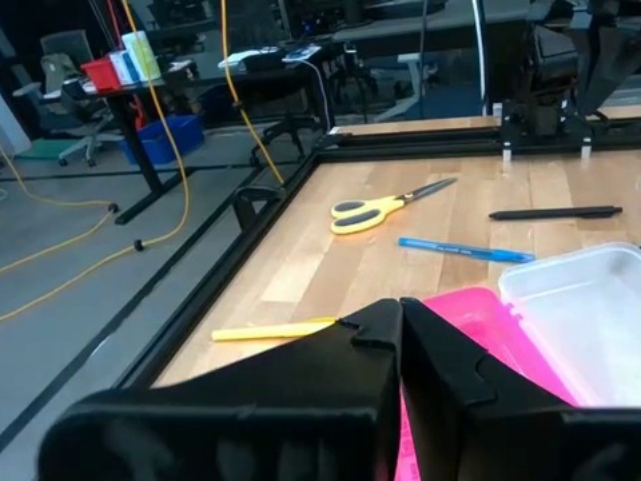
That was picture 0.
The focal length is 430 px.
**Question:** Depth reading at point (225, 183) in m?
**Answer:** 3.07 metres

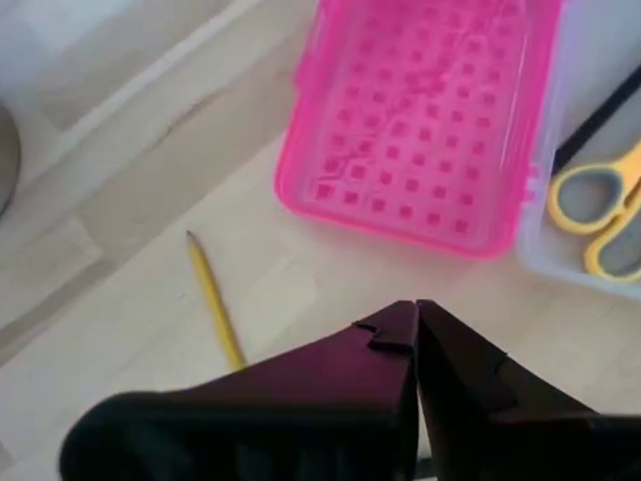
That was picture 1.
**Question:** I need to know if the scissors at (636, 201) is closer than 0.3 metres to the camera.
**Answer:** Yep

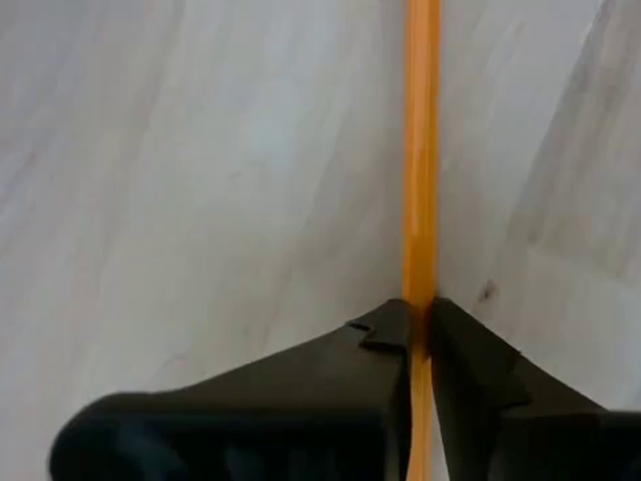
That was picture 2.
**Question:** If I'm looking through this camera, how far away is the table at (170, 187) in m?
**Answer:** 0.11 metres

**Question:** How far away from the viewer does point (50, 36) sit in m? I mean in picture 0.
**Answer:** 3.94 metres

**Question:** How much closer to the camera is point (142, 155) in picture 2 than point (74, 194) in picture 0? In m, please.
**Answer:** 3.37 metres

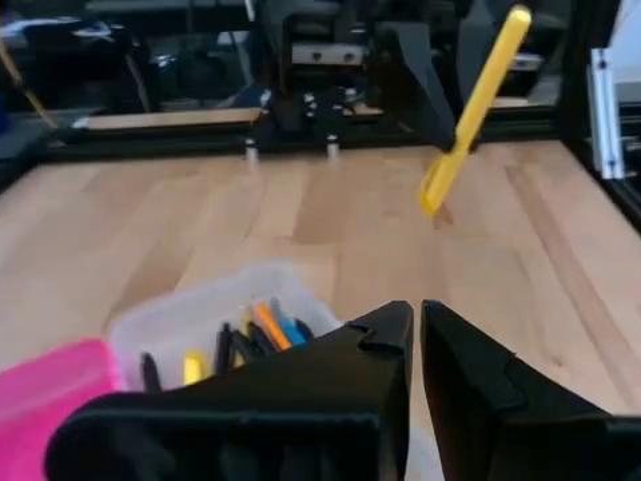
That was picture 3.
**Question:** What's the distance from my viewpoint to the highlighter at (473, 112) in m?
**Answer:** 0.21 metres

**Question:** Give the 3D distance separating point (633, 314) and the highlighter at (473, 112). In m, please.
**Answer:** 0.22 metres

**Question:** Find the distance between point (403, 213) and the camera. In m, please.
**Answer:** 0.45 metres

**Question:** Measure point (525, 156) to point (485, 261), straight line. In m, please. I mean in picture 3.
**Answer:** 0.22 metres

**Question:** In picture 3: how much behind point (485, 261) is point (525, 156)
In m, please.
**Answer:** 0.15 metres

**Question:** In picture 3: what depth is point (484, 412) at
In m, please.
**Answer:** 0.06 metres

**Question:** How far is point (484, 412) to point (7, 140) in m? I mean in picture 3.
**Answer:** 4.08 metres

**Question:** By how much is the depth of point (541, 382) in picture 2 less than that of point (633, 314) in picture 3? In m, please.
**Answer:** 0.24 metres

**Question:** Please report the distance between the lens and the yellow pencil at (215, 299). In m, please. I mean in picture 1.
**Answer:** 0.25 metres

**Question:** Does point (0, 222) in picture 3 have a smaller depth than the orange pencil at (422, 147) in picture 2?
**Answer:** Nope

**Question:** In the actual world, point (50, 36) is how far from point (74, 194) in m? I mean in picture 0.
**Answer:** 1.55 metres

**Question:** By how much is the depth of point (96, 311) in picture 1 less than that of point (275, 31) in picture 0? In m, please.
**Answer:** 3.16 metres

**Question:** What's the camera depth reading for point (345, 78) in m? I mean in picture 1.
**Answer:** 0.26 metres

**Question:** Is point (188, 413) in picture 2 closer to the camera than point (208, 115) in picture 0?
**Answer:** Yep

